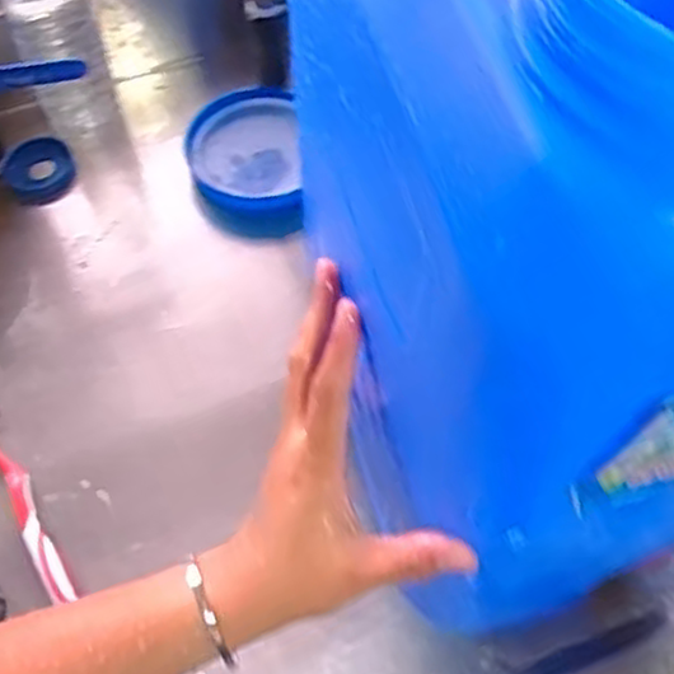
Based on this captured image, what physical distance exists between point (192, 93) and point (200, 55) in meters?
0.037

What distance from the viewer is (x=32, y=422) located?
604mm

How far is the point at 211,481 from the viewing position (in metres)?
0.584

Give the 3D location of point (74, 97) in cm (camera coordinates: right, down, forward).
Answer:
(-23.0, -21.1, 73.2)

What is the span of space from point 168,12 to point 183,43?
1.39 inches

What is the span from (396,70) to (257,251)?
405 mm

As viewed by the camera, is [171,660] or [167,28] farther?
[167,28]

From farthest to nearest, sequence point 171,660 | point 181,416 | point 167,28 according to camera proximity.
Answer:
point 167,28
point 181,416
point 171,660

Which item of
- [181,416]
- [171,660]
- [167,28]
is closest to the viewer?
[171,660]

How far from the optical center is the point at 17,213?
70.1cm

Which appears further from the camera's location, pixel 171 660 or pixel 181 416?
pixel 181 416

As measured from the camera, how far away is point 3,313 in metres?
0.653

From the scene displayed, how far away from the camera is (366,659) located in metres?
0.530

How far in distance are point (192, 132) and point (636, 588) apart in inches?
18.57

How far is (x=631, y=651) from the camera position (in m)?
0.520

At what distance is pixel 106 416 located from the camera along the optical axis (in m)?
0.605

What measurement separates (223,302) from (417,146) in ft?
1.282

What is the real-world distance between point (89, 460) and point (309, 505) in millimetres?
237

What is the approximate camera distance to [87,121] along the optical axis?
0.736 metres

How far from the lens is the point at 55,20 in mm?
674

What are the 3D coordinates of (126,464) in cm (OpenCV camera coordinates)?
(-14.1, 8.1, 59.0)

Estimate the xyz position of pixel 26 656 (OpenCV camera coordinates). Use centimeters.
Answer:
(-14.4, 14.3, 41.9)
